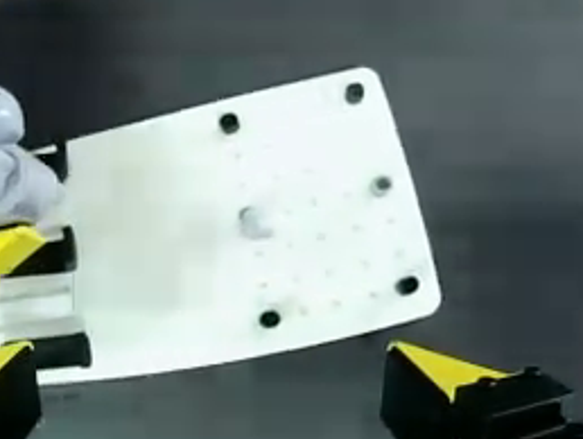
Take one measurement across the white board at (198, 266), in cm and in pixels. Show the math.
Actual size ≈ 15.8 cm
Edges: (162, 118), (222, 362)
Size in the image = √((222 - 162)² + (362 - 118)²) = 251 px
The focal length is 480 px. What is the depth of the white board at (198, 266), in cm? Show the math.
Distance from the camera = focal length · actual size / size in the image = 480 · 15.8 / 251 = 30.2 cm
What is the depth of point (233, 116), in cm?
29.3
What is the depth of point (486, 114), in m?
0.28
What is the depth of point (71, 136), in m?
0.33
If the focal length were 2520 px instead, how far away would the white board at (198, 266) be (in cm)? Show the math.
Distance from the camera = focal length · actual size / size in the image = 2520 · 15.8 / 251 = 158.6 cm
